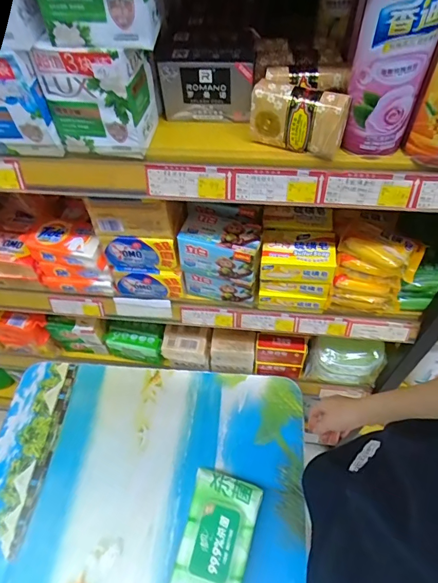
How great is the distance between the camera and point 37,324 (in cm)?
80.9

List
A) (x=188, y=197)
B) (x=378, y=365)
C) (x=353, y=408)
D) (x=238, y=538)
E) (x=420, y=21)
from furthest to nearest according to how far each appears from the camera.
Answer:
(x=378, y=365) > (x=238, y=538) > (x=353, y=408) > (x=188, y=197) > (x=420, y=21)

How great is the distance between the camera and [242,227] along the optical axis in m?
0.552

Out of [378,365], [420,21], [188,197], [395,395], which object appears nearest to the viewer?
[420,21]

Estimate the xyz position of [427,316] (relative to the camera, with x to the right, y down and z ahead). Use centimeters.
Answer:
(30.9, 3.7, 59.8)

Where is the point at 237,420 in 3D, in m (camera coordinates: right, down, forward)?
(0.036, 0.253, 0.789)

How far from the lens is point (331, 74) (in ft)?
1.297

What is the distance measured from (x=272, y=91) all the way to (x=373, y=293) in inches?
12.60

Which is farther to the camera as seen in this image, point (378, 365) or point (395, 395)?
point (378, 365)

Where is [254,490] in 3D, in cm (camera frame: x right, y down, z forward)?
(5.8, 32.7, 66.2)

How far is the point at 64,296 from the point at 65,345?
0.263m

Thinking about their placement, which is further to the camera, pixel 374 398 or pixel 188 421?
pixel 188 421

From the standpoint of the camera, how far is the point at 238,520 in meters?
0.631

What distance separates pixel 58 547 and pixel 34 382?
319 millimetres

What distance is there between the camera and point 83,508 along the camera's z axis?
2.333 feet

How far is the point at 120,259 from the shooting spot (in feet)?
1.937

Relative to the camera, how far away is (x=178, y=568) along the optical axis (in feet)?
1.963

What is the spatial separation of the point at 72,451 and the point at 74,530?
0.133 meters

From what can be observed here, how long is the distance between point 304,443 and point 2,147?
26.59 inches

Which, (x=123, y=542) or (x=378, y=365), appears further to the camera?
(x=378, y=365)

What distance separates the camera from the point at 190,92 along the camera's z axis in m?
0.427

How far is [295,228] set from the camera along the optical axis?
0.578 metres

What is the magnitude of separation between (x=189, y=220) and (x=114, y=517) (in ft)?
1.758
